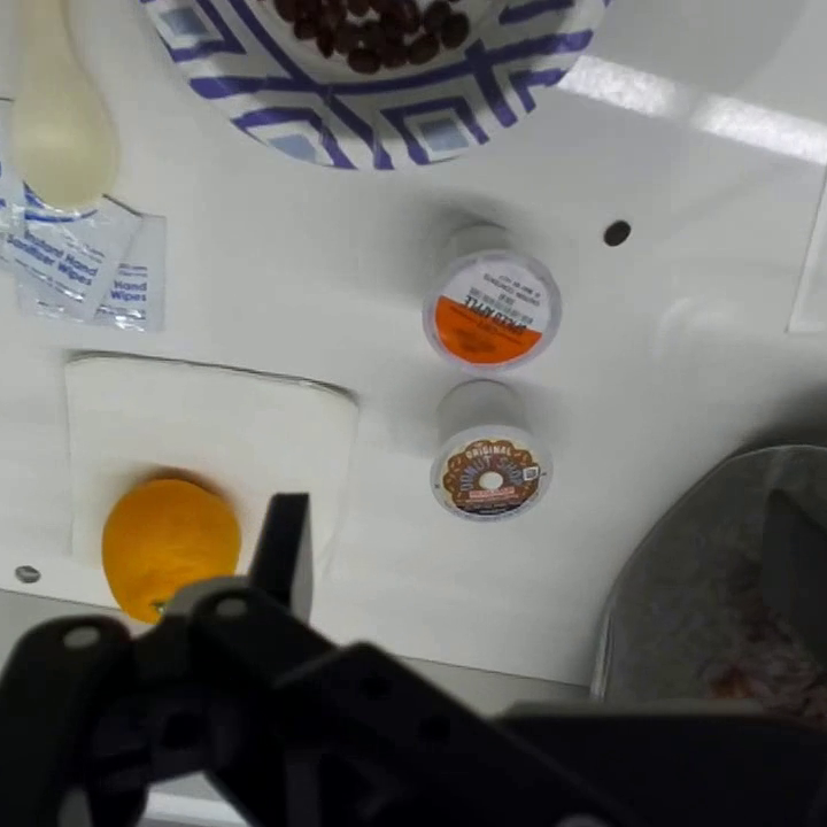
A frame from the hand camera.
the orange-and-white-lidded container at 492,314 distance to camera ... 12in
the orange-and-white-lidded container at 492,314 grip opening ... 2in
